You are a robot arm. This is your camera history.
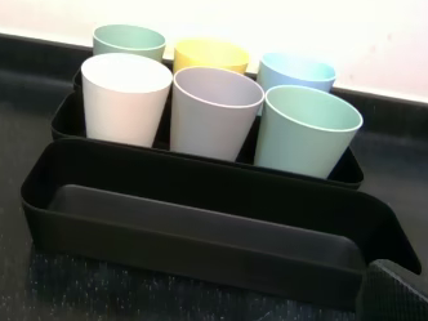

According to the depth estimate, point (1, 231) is 28cm from the camera.
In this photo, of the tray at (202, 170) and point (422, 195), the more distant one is point (422, 195).
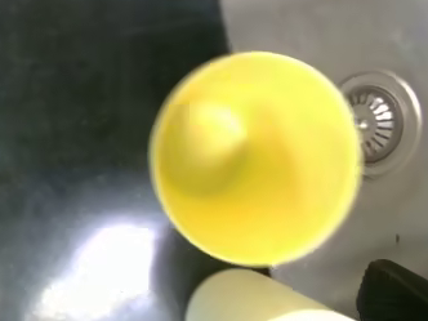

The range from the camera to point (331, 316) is 17cm.
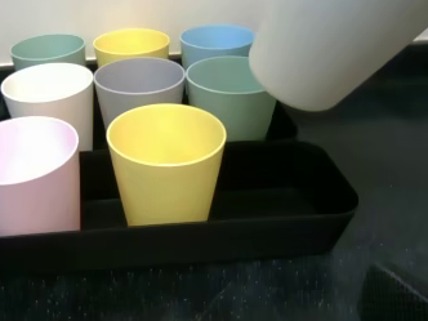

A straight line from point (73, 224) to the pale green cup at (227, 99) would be 15cm long.
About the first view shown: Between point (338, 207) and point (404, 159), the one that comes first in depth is point (338, 207).
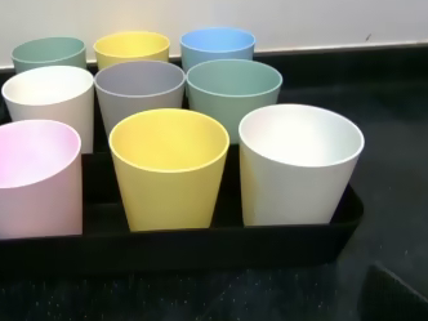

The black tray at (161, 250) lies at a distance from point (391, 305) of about 19cm.
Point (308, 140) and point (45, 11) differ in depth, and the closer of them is point (308, 140).
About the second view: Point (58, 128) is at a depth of 22cm.
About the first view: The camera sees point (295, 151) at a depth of 34cm.
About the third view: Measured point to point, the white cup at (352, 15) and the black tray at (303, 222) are 13cm apart.
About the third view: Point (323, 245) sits 30cm from the camera.
